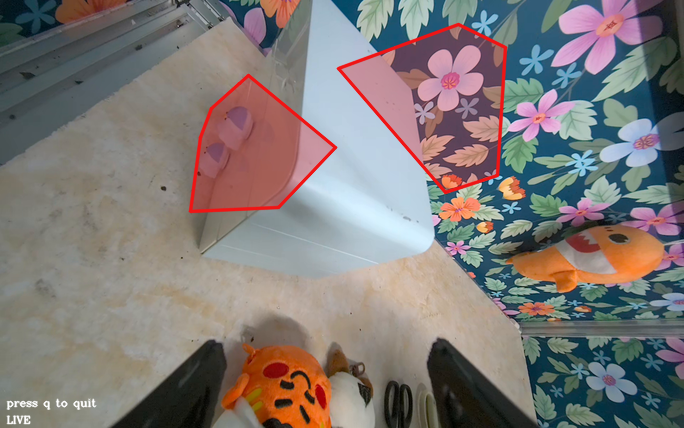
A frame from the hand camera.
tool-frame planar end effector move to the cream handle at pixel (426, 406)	Right by 147mm, down by 323mm.
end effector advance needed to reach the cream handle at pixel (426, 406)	141mm.
